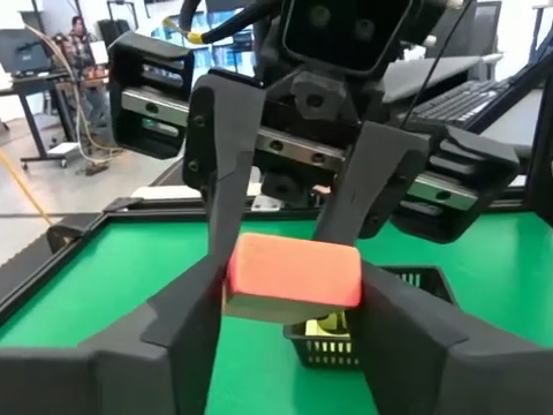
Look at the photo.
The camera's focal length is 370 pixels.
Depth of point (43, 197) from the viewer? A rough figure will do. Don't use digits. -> eleven feet
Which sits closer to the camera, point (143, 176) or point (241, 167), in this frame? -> point (241, 167)
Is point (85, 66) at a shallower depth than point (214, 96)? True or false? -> false
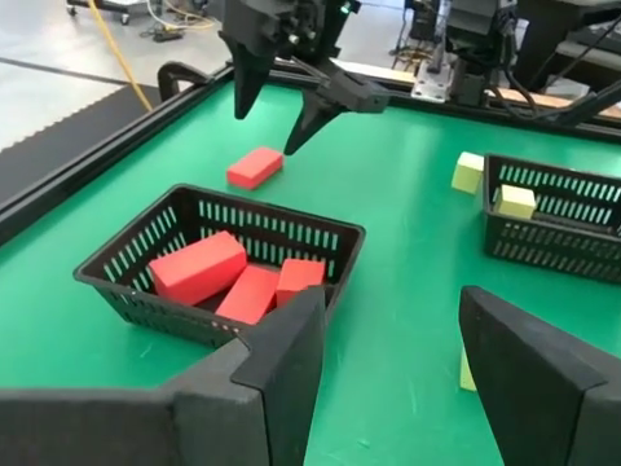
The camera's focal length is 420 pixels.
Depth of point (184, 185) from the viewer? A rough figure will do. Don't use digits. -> one foot
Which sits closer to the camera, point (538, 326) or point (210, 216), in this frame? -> point (538, 326)
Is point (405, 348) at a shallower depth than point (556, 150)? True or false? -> true
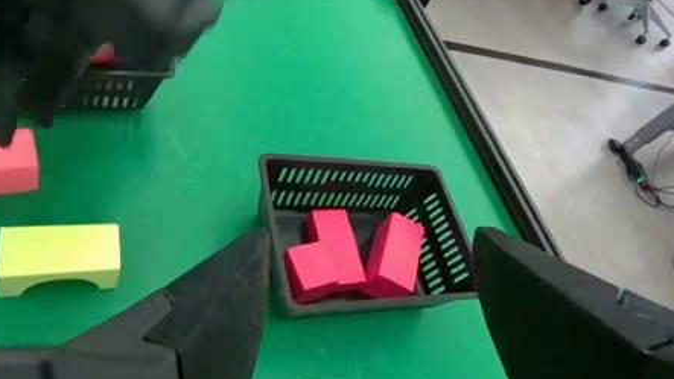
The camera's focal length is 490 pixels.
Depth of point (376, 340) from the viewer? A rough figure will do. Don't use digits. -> one foot
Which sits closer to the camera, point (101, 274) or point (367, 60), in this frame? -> point (101, 274)
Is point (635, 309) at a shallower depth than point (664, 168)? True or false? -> true
